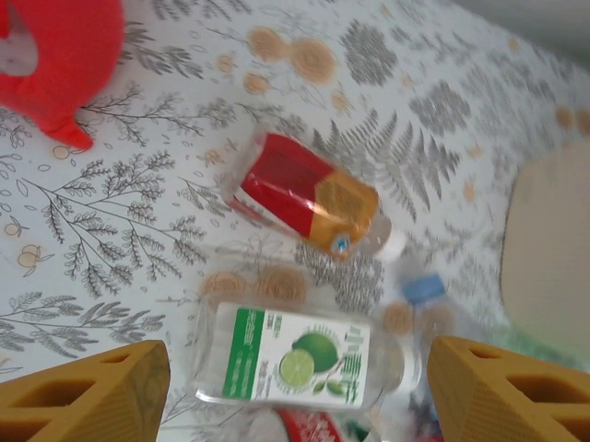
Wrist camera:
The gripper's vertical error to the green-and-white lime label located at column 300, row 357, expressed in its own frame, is 102 mm down.
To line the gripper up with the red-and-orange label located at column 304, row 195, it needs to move 5 mm right.
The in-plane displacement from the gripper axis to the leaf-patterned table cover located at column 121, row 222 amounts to 116 mm left and 31 mm down.
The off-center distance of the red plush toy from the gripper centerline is 136 mm left.
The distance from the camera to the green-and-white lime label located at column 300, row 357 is 226 mm.
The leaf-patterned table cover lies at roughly 238 mm from the camera.
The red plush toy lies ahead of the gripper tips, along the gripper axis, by 159 mm.
